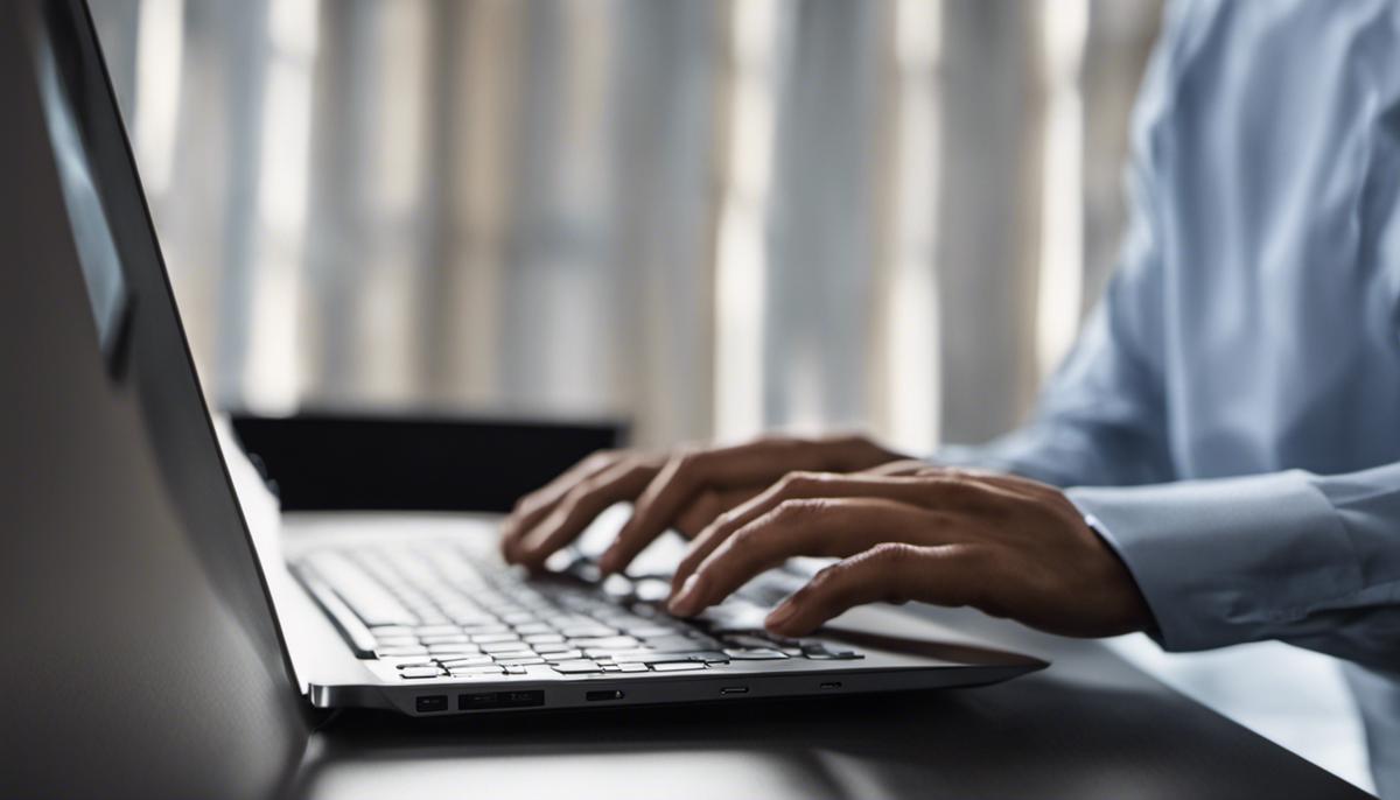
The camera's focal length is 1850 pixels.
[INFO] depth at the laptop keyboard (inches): 24.2
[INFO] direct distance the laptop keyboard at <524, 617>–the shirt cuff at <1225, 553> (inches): 9.1
